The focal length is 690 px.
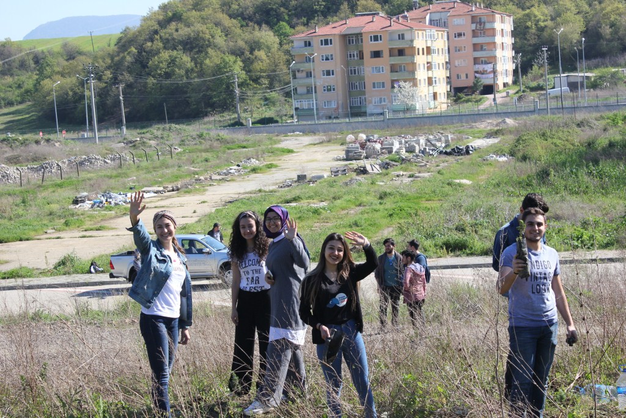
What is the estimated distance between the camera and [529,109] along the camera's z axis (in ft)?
218

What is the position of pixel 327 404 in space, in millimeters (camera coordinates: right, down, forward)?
(110, 1436, 5082)

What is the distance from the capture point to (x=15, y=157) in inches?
2365

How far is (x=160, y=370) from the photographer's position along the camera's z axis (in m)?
5.52

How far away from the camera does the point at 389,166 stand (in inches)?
1582

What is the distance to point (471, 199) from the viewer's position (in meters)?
22.9

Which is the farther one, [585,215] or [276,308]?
[585,215]

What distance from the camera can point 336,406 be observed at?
16.7ft

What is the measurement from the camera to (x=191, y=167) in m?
48.5

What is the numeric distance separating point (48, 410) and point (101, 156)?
184ft

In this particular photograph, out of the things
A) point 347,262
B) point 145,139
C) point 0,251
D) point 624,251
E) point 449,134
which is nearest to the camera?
point 347,262

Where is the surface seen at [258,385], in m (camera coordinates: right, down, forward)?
(-0.48, 1.55, 6.04)

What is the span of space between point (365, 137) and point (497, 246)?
5672cm

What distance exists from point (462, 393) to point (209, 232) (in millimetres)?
12827

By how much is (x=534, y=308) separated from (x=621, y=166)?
22475mm

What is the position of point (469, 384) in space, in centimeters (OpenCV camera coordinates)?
(116, 130, 512)

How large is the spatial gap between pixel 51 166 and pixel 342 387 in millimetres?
50913

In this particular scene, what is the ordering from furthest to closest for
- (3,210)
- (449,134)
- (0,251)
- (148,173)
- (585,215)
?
(449,134) > (148,173) > (3,210) > (0,251) > (585,215)

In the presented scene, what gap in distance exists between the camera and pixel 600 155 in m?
27.5

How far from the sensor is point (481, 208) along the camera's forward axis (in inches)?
810

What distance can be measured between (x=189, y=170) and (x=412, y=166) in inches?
625

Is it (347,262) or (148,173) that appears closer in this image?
(347,262)
